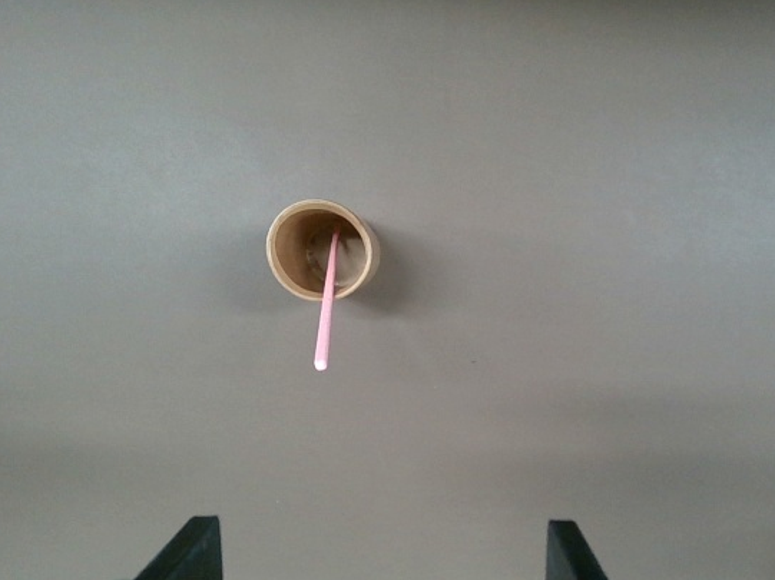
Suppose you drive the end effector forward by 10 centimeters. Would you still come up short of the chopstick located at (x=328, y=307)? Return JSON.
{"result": true}
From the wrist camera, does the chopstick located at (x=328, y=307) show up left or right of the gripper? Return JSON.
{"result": "left"}
